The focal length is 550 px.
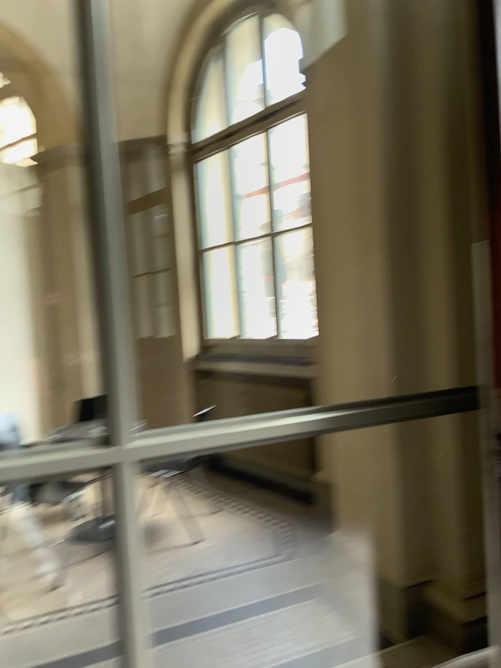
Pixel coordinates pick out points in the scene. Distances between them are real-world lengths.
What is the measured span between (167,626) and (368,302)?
180cm

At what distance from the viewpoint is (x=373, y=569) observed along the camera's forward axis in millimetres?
2625

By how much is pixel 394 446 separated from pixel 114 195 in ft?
5.85

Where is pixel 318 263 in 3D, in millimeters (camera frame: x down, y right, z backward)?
(-367, 358, -2971)

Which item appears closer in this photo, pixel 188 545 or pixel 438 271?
pixel 438 271

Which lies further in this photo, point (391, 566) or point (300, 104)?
point (300, 104)

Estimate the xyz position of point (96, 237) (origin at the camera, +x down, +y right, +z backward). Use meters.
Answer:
(-0.23, -0.38, -1.37)

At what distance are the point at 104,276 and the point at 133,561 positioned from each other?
28.0 inches

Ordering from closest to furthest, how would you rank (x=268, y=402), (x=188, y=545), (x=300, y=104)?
(x=188, y=545) < (x=300, y=104) < (x=268, y=402)

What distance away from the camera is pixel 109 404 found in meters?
1.41

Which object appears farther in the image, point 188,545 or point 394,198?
point 188,545

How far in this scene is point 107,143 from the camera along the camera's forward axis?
1.34 meters

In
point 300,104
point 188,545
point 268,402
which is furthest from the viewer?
point 268,402

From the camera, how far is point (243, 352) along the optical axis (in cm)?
499

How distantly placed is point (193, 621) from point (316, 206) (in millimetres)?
2157

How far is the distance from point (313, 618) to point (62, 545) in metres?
1.83

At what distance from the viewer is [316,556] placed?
3240 millimetres

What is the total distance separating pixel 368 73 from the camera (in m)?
2.50

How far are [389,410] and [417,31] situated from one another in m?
1.69

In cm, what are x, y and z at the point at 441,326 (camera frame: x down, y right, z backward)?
(-3, 82, -240)

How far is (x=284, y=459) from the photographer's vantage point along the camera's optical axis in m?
4.52

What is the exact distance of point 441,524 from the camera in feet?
7.97

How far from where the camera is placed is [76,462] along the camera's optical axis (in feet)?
4.39
